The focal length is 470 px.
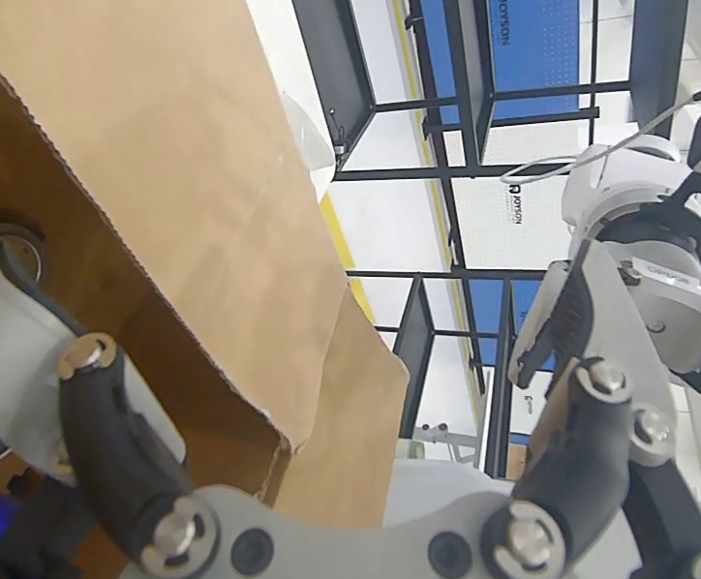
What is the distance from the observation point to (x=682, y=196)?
26.4 centimetres

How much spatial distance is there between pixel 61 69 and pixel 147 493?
103 millimetres

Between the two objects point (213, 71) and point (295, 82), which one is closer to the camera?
point (213, 71)

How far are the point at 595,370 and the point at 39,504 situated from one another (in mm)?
103

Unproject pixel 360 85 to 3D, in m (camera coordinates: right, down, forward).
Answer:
(0.028, -0.564, 1.230)

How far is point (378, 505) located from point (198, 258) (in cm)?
23.9

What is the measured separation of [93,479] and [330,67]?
3.785 ft

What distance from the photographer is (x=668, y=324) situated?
234 millimetres

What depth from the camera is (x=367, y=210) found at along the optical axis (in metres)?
2.378

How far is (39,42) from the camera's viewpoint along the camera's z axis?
102 mm

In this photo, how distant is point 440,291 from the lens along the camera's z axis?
3.667 m

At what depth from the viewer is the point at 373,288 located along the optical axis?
2.436 m

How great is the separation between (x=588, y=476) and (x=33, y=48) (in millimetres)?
142

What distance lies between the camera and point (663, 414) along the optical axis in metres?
0.081

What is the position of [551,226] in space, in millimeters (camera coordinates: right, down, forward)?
(1522, -475, 3460)

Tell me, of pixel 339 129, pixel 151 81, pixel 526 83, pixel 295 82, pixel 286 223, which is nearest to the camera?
pixel 151 81

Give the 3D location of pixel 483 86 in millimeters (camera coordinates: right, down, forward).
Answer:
(309, -467, 1018)

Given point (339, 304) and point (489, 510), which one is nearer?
point (489, 510)

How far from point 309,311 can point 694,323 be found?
19.4 centimetres

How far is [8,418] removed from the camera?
0.253 ft

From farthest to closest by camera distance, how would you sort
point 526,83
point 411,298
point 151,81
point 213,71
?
point 526,83
point 411,298
point 213,71
point 151,81

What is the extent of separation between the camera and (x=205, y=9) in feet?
0.517

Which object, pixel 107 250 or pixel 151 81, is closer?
pixel 151 81
